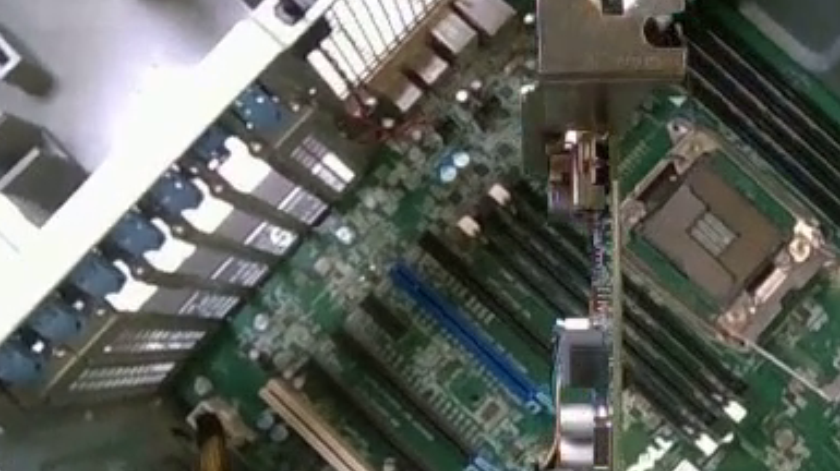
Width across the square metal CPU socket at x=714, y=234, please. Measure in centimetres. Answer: 5.6 cm
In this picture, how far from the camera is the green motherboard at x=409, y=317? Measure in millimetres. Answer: 413 mm
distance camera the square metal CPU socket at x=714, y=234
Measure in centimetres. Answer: 41.1 cm
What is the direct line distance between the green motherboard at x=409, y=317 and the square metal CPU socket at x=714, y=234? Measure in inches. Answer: 6.0 in
